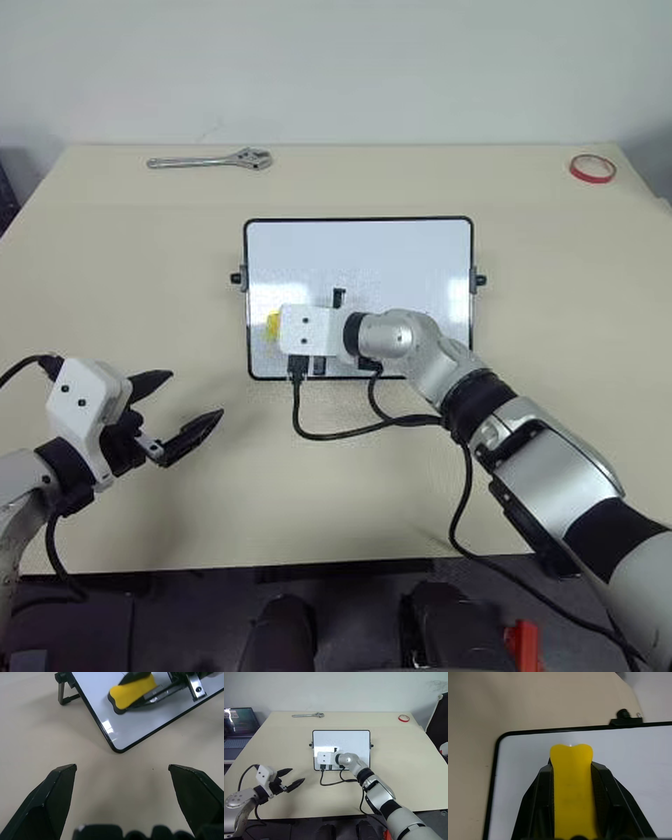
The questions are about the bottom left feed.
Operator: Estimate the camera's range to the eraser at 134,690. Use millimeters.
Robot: 182 millimeters
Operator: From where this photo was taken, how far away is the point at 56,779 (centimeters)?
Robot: 6.9 centimeters
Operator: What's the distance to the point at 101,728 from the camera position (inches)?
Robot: 7.4 inches
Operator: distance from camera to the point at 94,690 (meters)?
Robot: 0.189 meters
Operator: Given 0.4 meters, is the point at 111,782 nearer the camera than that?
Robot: Yes
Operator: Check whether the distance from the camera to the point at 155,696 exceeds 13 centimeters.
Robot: Yes
